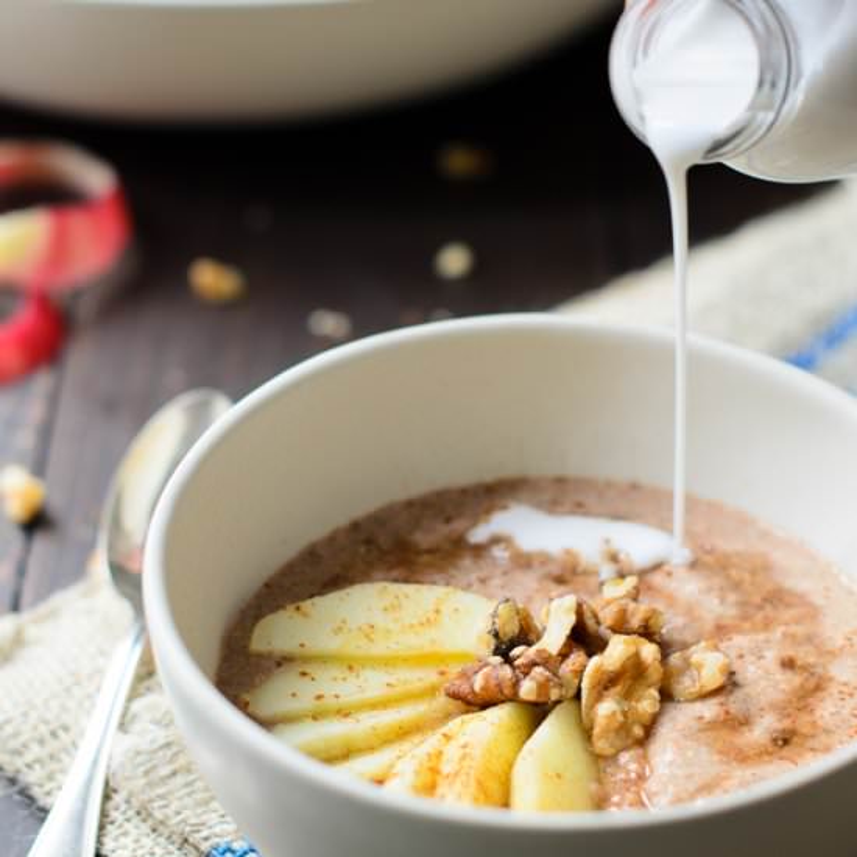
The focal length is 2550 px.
the walnut crumb on table near (215,281)/the sliced apple near (380,624) closer to camera: The sliced apple.
the walnut crumb on table near (215,281) estimated length: 2.0 centimeters.
the walnut half near (620,694) long side: 2.5 centimeters.
the walnut half near (620,694) grip opening: 1.6 centimeters.
the walnut crumb on table near (215,281) real width: 1.4 centimeters.
lens-to-chopped walnut piece near (525,658) distance: 52.8 centimeters.
